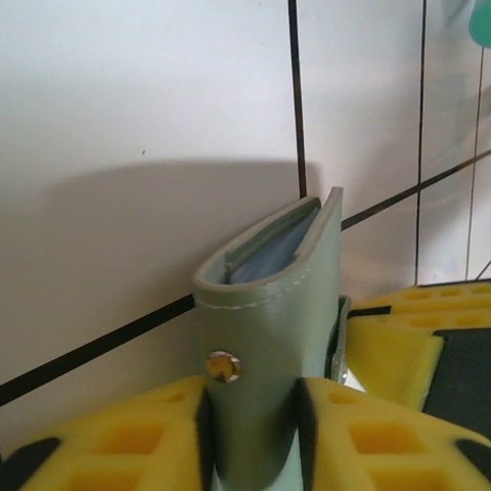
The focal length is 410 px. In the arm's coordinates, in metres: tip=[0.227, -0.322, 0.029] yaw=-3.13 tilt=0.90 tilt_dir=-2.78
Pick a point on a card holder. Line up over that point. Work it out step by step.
Card holder: at (269, 317)
Going straight down, the gripper lands at: (257, 395)
Gap right in the picture ≈ -0.010 m, after correcting for the viewing angle (in raw pixels, the point is right of the landing spot)
Gap up in the picture ≈ 0.025 m
Picture right, in the arm's axes = (cos(yaw), sin(yaw)) = (cos(-3.13), sin(-3.13)) = (-1.000, -0.012)
Picture up, in the arm's axes = (-sin(yaw), cos(yaw)) = (0.012, -1.000)
Move = gap right × picture right + gap up × picture up = -0.010 × (-1.000, -0.012) + 0.025 × (0.012, -1.000) = (0.010, -0.025) m
Goal = tip + move = (0.227, -0.322) + (0.010, -0.025) = (0.237, -0.347) m
Length of the move = √(0.010² + (-0.025)²) = 0.027 m
Lined up already (within 0.02 m)? 0.027 ≥ 0.02, so no
